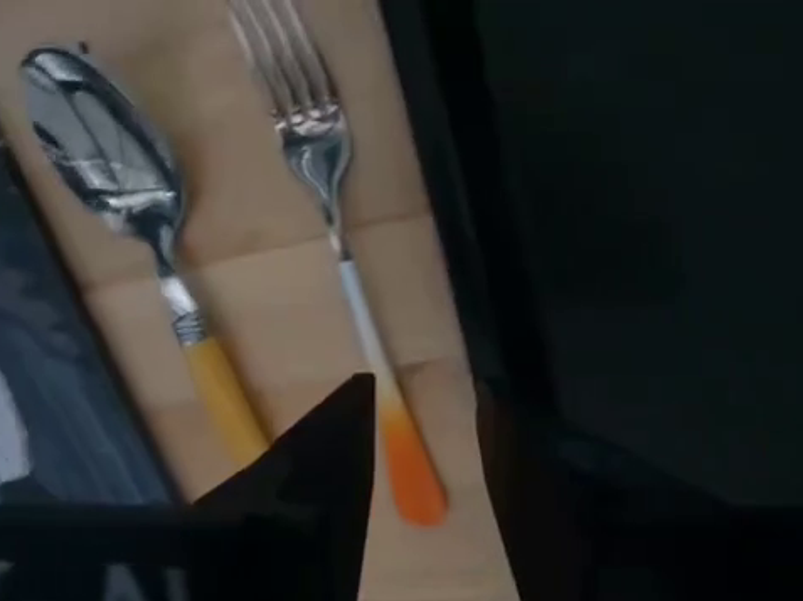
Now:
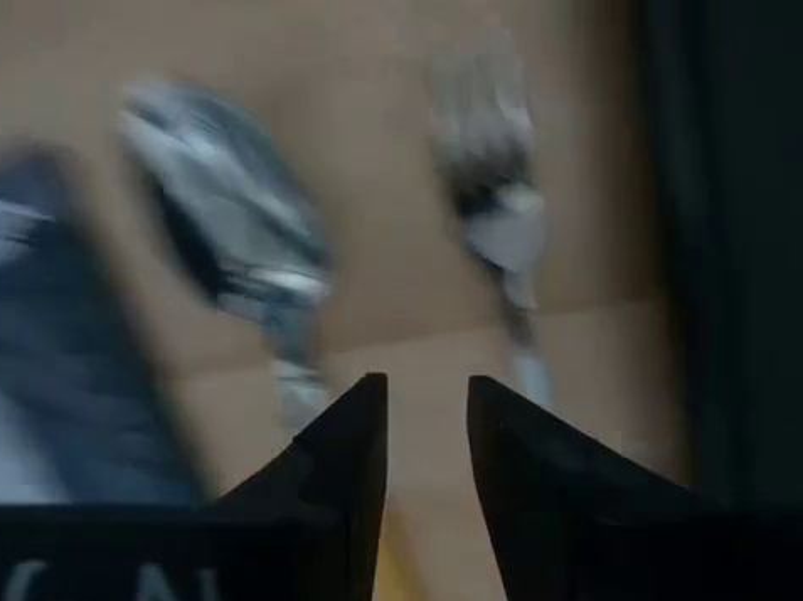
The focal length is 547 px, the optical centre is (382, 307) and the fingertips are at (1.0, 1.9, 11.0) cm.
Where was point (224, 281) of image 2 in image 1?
[105, 202]
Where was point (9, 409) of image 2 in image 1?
out of view
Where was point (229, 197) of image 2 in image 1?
[98, 133]
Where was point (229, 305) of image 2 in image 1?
[116, 224]
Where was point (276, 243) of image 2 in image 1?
[140, 170]
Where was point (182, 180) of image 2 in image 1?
[59, 118]
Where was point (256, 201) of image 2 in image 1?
[119, 135]
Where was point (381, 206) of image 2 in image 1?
[228, 139]
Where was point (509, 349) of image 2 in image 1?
[335, 258]
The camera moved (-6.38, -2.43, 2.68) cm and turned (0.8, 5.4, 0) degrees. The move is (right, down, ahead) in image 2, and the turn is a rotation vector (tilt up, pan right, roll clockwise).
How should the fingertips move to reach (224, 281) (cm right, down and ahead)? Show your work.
In image 1: (105, 202)
Lens distortion: small
With the camera's turn undone = (105, 202) rotated by (-0.8, -5.4, 0) degrees = (38, 204)
Disparity in x = 38 - 224 = -186 px
Pixels from centre = 38 - 382 = -344 px
Depth = (focal length * move right - pixels from centre * move ahead) / disparity = (547 * (-6.38) - (-344) * 2.68) / (-186) = (-3489.86 - (-921.92)) / (-186) = -2567.94 / (-186) = 13.8 cm
Right of the camera = (x - centre x) * depth / focal length = (224 - 382) * 13.8 / 547 = -4.0 cm
Down from the camera = (y - centre y) * depth / focal length = (281 - 307) * 13.8 / 547 = -0.7 cm
Offset = (right, down, depth) - fingertips = (-4.0, -0.7, 13.8) - (1.0, 1.9, 11.0) = (-5.0, -2.6, 2.8) cm
Between the fingers? no
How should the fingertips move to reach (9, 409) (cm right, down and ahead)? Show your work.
In image 1: out of view, so can't triangulate
Depth ≈ 15.8 cm
Right of the camera = (x - centre x) * depth / focal length = (9 - 382) * 15.8 / 547 = -10.8 cm
Down from the camera = (y - centre y) * depth / focal length = (409 - 307) * 15.8 / 547 = 2.9 cm
Offset = (right, down, depth) - fingertips = (-10.8, 2.9, 15.8) - (1.0, 1.9, 11.0) = (-11.8, 1.0, 4.8) cm
Between the fingers? no
